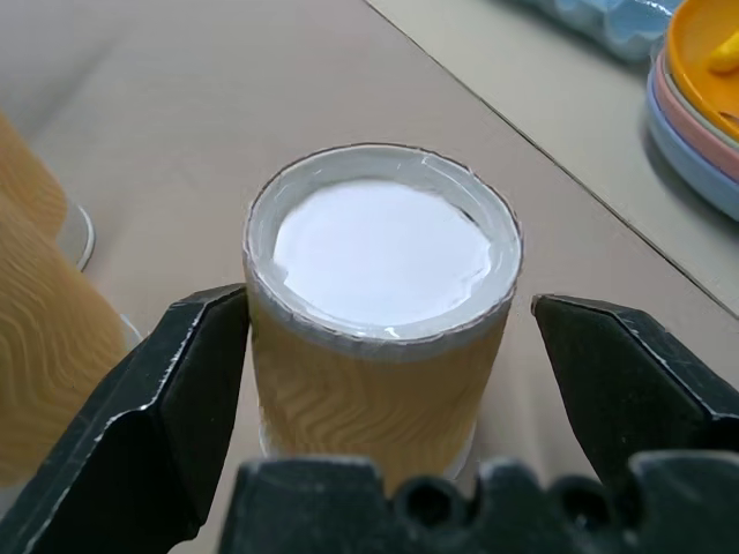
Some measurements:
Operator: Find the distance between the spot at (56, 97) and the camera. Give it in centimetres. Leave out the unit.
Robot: 27.3
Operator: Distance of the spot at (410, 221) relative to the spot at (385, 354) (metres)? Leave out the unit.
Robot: 0.033
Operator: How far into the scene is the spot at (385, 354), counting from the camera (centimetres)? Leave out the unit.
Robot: 7.7
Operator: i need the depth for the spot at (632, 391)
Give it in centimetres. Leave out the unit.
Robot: 7.0
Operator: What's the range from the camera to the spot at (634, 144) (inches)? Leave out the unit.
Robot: 10.4
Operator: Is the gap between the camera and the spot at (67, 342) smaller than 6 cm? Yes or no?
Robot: No
